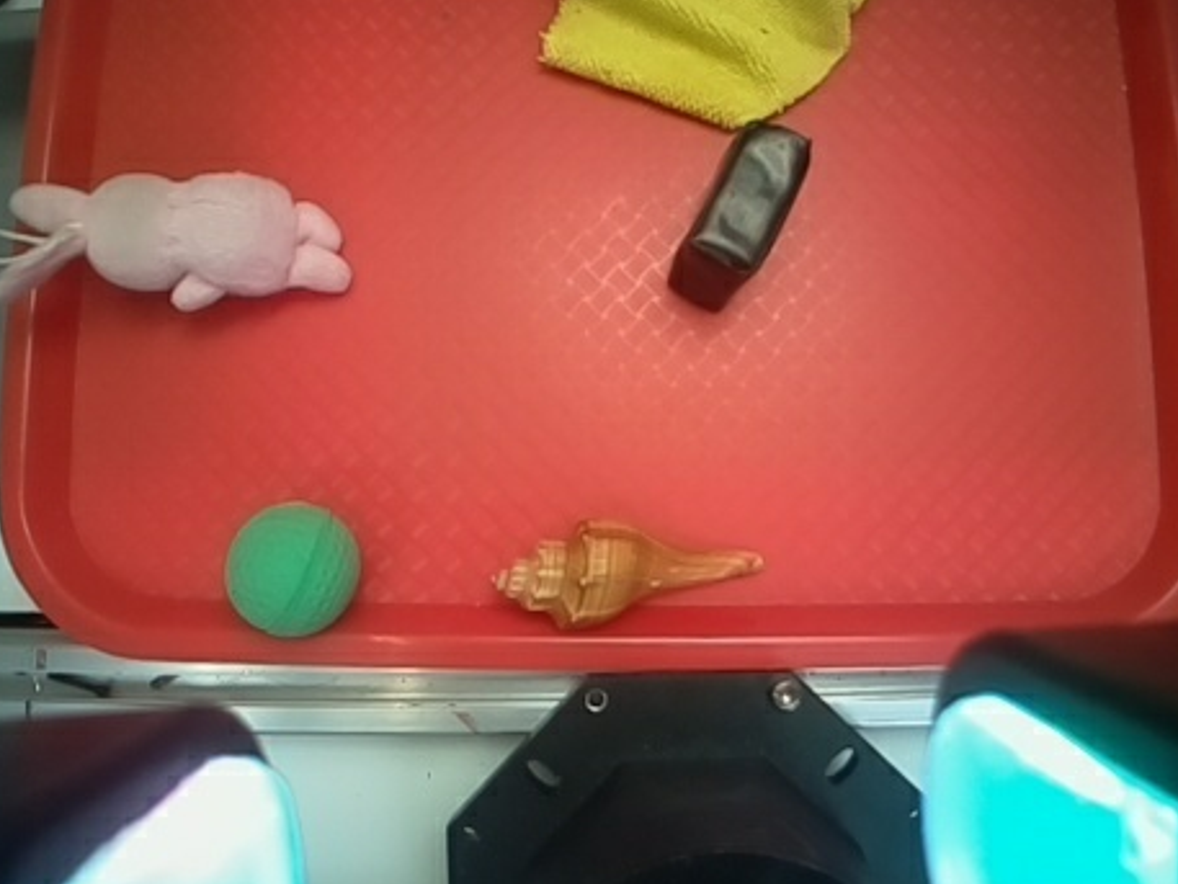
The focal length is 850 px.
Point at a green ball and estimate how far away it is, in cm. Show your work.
Position in the image: (295, 565)
Edges: (225, 570), (362, 570)
Span in pixels = 362 - 225 = 137 px
True span: about 4.0 cm
Depth = focal length * true span / span in pixels = 850 * 4.0 / 137 = 24.8 cm
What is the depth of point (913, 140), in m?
0.292
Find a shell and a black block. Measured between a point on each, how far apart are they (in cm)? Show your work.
Shell: at (612, 570), depth: about 25.5 cm
Black block: at (743, 215), depth: about 25.6 cm
Difference across the image: about 11.4 cm
Depth difference = 25.6 - 25.5 = 0.1 cm
Straight-line distance = sqrt(difference across the image^2 + depth difference^2) = sqrt(11.4^2 + 0.1^2) = 11.4 cm
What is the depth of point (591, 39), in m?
0.291
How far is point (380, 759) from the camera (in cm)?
27.7
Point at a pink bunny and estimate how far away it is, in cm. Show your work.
Position in the image: (186, 233)
Edges: (52, 242), (341, 242)
Span in pixels = 341 - 52 = 289 px
True span: about 8.5 cm
Depth = focal length * true span / span in pixels = 850 * 8.5 / 289 = 25.0 cm
